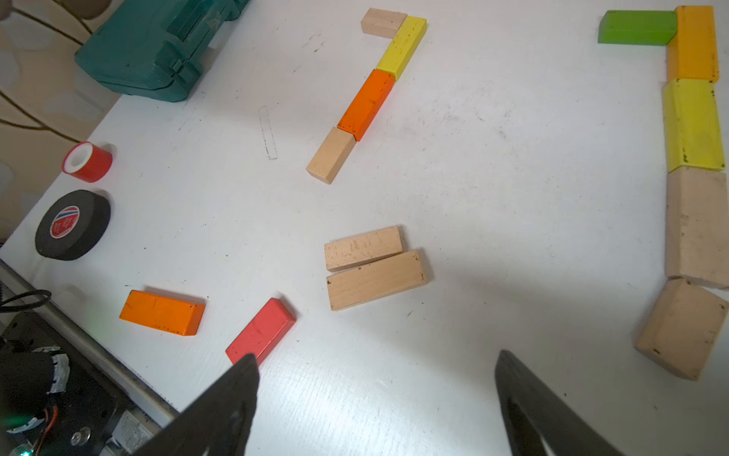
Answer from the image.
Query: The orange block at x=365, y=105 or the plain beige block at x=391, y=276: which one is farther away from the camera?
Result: the orange block
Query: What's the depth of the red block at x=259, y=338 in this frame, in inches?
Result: around 9 in
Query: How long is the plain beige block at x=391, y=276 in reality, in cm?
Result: around 9 cm
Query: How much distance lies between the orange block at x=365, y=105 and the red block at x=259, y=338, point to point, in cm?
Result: around 26 cm
